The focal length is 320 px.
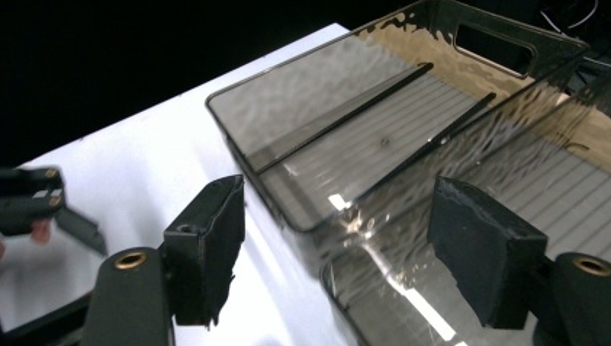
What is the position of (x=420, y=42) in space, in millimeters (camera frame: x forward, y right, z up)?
(354, 129, 147)

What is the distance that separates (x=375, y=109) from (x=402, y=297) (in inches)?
7.60

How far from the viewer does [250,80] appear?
0.27m

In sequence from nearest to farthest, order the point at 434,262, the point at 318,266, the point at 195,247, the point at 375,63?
the point at 195,247, the point at 318,266, the point at 434,262, the point at 375,63

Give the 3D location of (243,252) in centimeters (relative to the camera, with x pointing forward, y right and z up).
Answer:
(25.1, -5.0, -6.3)

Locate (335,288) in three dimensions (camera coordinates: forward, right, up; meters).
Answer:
(0.164, 0.016, -0.060)

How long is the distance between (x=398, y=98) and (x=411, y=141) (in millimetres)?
67

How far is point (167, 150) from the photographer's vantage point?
34.4cm

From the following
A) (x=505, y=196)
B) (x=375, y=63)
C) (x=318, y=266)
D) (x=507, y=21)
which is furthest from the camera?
(x=375, y=63)

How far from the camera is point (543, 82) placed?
0.22 meters

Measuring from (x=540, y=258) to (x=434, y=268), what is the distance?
0.17m

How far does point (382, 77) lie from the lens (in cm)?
35.6

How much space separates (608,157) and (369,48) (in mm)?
219

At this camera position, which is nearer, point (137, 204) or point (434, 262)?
point (434, 262)

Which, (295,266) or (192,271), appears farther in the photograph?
(295,266)

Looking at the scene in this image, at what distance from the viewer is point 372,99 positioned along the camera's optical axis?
337 mm

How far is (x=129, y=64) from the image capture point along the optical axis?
0.61 m

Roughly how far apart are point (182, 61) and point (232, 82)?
331mm

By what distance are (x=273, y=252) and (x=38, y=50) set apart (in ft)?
1.81

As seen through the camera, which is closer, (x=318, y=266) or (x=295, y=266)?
(x=318, y=266)

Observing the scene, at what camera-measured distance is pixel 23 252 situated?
0.928ft

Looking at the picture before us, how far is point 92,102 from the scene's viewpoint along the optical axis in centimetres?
59.5

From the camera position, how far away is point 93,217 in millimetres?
297
